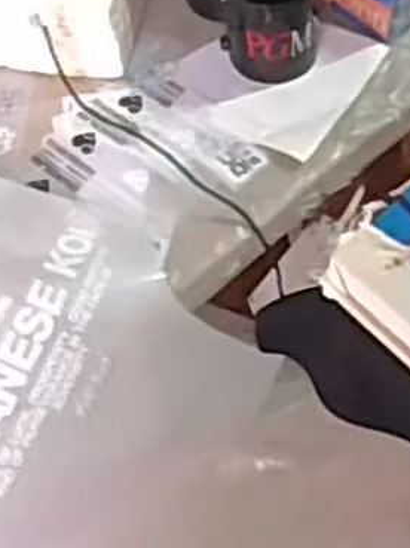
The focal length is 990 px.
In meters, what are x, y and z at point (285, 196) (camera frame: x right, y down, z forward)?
(0.065, -0.063, 0.801)

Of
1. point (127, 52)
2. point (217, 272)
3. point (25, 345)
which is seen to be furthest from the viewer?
point (127, 52)

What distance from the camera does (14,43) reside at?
0.848 m

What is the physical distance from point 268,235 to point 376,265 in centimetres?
23.9

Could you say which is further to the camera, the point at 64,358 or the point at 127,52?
the point at 127,52

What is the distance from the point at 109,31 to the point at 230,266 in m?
0.225

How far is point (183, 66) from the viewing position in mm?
881

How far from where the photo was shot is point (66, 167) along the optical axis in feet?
2.742

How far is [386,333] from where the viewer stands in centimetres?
57.2

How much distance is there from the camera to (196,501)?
2.639ft

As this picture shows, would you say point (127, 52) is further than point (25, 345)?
Yes

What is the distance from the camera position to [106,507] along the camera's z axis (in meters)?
0.801

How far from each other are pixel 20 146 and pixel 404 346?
1.391 ft

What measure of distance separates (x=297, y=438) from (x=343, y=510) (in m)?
0.069

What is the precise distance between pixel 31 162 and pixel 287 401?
0.290 meters

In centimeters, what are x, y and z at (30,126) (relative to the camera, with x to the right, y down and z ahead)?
(-15.3, -12.9, 86.5)

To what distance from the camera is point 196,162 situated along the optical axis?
2.710 ft

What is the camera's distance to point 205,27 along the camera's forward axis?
2.941 feet

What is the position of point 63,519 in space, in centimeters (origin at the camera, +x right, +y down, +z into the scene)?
(-10.8, 18.5, 79.5)

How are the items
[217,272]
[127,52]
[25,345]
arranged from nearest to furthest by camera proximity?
[25,345] → [217,272] → [127,52]

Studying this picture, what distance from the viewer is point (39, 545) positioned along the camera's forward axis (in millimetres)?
793

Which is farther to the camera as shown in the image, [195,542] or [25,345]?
[195,542]

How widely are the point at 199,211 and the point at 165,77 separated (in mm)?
155
